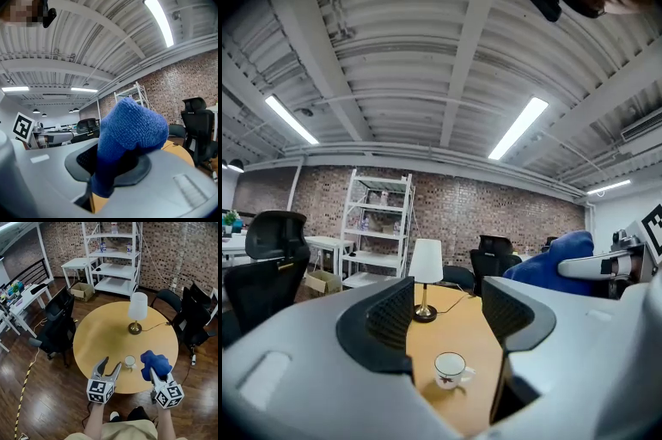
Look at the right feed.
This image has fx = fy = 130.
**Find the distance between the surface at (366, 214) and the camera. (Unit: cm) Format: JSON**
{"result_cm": 230.4}

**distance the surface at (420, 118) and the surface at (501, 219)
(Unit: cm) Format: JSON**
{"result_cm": 252.4}

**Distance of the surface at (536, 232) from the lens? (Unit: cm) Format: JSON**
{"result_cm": 282.2}

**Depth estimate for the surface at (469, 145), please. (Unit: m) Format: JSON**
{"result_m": 2.311}

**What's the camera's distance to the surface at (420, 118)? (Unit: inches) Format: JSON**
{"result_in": 68.7}

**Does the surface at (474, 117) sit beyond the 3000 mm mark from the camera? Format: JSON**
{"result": false}

